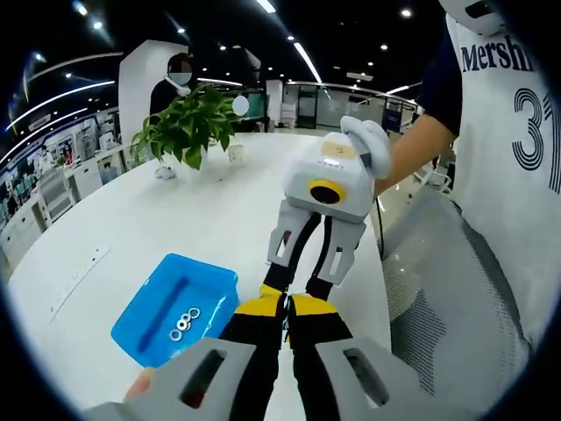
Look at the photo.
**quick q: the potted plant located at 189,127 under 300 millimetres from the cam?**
no

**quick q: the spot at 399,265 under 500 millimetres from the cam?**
yes

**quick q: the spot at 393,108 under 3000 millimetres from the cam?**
no

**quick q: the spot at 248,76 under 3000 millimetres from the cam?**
yes

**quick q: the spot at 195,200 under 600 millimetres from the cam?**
yes

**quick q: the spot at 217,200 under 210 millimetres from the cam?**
no

